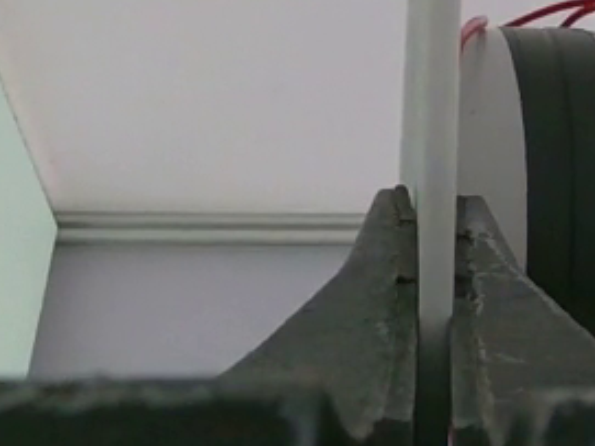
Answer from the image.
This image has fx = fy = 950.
Q: Camera distance of the spot at x=576, y=154?
[a] 16cm
[b] 9cm
[c] 31cm
[d] 58cm
A: [a]
Q: Give the depth of the spot at x=391, y=247 relative to the camera.
[a] 18cm
[b] 28cm
[c] 8cm
[d] 12cm
A: [d]
Q: From where this photo was taken, how far away is the spot at x=141, y=135?
[a] 146cm
[b] 94cm
[c] 359cm
[d] 229cm
A: [b]
Q: The spot at x=534, y=84 is how far from the camera?
[a] 35cm
[b] 50cm
[c] 17cm
[d] 25cm
A: [c]
Q: Is the gap between the camera and the spot at x=172, y=269 smaller than 65cm?
[a] Yes
[b] No
A: [b]
